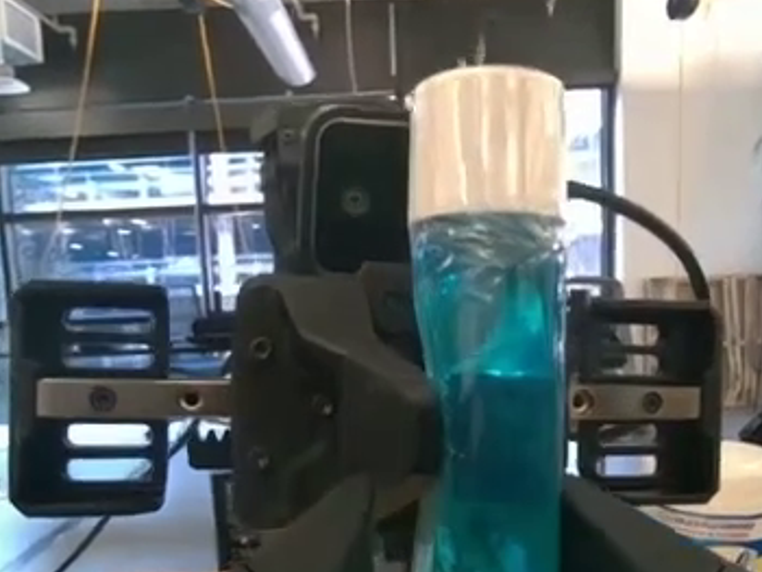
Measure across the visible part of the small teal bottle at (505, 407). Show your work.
Actual size ~ 1.7 cm
Edge pixels: (439, 407), (563, 408)
Apparent size = sqrt((563 - 439)**2 + (408 - 407)**2) = 124 px
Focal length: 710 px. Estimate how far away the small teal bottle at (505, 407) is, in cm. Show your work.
Depth = focal length * actual size / apparent size = 710 * 1.7 / 124 = 9.7 cm
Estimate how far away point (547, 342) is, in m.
0.095
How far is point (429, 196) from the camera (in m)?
0.098
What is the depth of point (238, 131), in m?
4.724
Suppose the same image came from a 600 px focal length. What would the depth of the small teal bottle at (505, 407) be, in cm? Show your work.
Depth = focal length * actual size / apparent size = 600 * 1.7 / 124 = 8.2 cm
